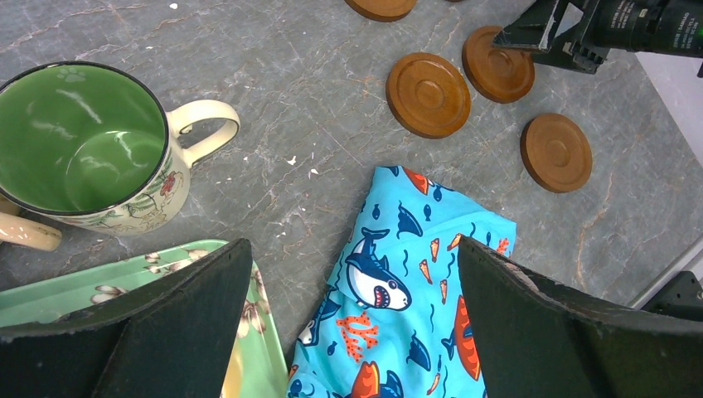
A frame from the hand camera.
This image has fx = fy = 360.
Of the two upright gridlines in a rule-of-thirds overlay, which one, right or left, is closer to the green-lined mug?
left

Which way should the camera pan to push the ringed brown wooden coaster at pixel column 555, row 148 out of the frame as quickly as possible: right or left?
left

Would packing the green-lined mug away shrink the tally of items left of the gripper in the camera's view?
yes

